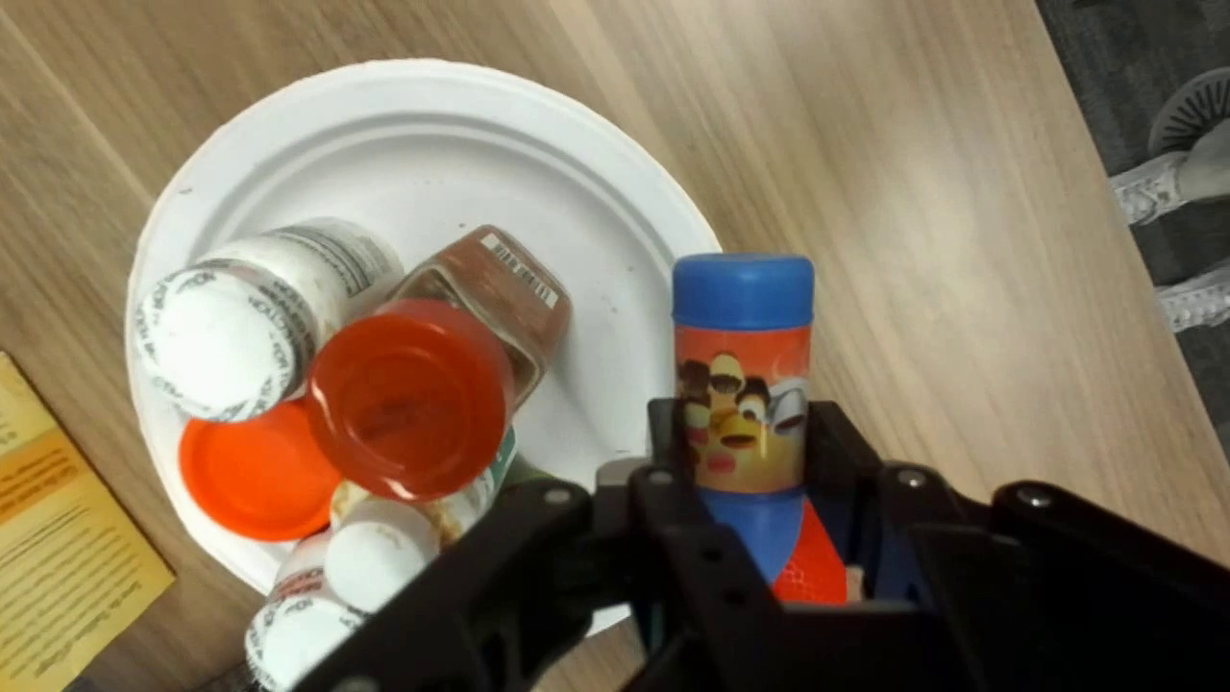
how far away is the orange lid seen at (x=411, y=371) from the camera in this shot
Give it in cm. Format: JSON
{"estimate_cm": 14.9}
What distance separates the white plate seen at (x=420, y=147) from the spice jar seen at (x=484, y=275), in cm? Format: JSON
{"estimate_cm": 6.8}
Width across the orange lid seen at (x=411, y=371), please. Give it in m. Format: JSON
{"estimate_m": 0.044}
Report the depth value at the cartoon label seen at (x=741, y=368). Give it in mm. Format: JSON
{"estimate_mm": 162}
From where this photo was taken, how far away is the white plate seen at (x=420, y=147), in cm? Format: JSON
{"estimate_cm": 23.1}
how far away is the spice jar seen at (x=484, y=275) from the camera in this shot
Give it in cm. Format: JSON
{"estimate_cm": 19.1}
